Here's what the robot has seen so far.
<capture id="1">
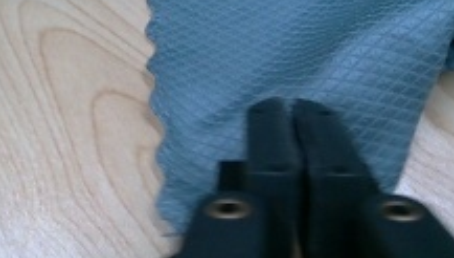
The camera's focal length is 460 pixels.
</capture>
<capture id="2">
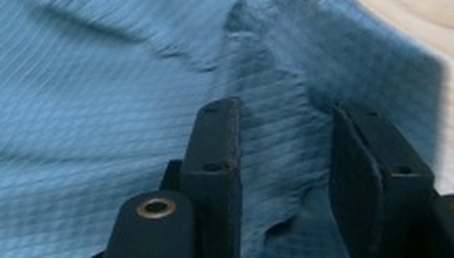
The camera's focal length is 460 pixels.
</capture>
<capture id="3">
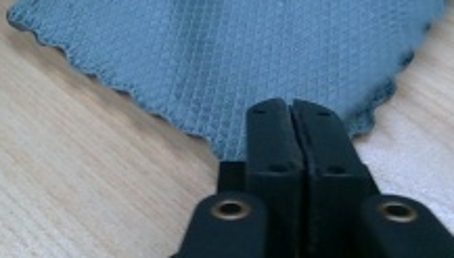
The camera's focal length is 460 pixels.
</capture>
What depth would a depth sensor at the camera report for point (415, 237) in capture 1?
About 6.4 cm
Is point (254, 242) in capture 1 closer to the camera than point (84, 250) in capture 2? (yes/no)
Yes
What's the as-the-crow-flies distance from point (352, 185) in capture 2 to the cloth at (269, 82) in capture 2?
About 3.9 cm
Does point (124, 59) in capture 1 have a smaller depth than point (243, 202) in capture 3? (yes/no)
No
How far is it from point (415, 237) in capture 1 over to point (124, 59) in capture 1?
About 9.6 cm
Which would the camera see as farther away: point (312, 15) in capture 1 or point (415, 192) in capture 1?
Point (312, 15) in capture 1
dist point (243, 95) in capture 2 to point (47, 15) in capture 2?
About 6.8 cm
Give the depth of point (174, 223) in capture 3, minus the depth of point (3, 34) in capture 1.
-2.0 cm
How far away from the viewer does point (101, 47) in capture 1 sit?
About 13.5 cm
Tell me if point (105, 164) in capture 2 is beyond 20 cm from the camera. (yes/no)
No
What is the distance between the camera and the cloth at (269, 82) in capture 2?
About 11.6 cm
